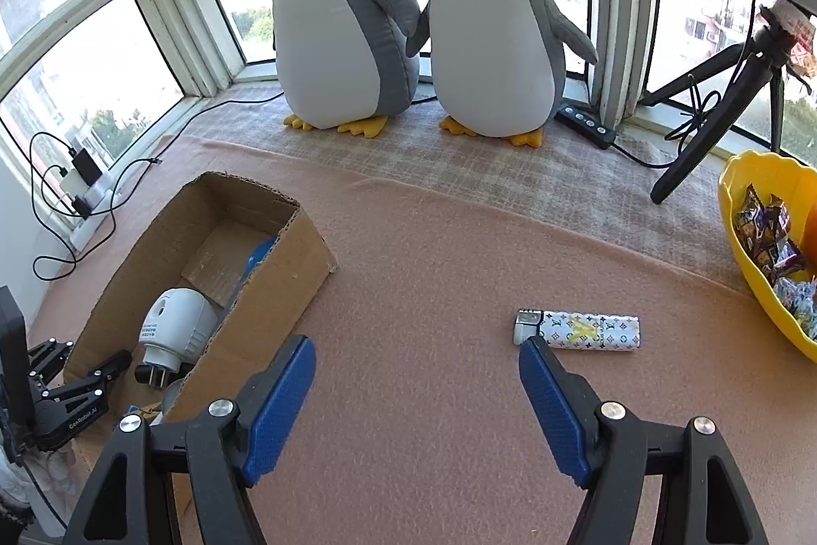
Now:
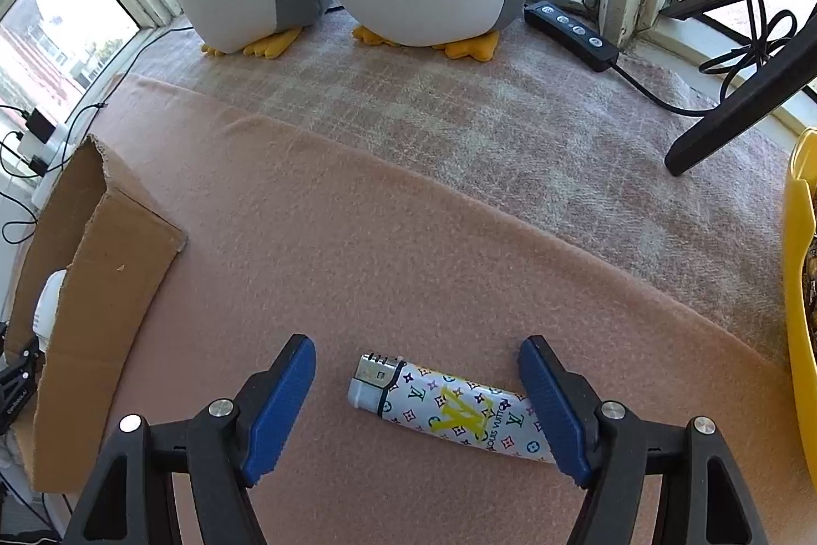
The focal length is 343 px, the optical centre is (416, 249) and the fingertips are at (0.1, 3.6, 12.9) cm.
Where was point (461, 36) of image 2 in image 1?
[523, 130]
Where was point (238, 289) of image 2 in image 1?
[403, 292]
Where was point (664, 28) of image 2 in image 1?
[641, 113]
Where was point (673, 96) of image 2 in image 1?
[650, 158]
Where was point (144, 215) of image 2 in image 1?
[318, 236]
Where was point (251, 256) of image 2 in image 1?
[410, 270]
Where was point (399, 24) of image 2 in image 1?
[483, 119]
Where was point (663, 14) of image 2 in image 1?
[640, 104]
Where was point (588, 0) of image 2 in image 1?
[592, 100]
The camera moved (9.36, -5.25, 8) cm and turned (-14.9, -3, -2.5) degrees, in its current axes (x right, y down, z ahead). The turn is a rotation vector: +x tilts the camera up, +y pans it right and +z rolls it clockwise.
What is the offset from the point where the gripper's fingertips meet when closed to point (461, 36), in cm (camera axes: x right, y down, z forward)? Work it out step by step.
Match in image 1: (523, 130)
Lens distortion: too large to triangulate
Depth ≈ 16.9 cm
Right of the camera ≈ 2.6 cm
Down from the camera ≈ -12.3 cm
From the fingertips = (right, down, depth) - fingertips = (2.6, -12.3, 16.9) - (0.1, 3.6, 12.9) = (2.5, -15.9, 4.0) cm
Between the fingers? no
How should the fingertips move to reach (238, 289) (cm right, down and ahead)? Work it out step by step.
Match in image 1: (403, 292)
Lens distortion: too large to triangulate
Depth ≈ 15.6 cm
Right of the camera ≈ -9.0 cm
Down from the camera ≈ 2.0 cm
From the fingertips = (right, down, depth) - fingertips = (-9.0, 2.0, 15.6) - (0.1, 3.6, 12.9) = (-9.1, -1.6, 2.7) cm
Between the fingers? no
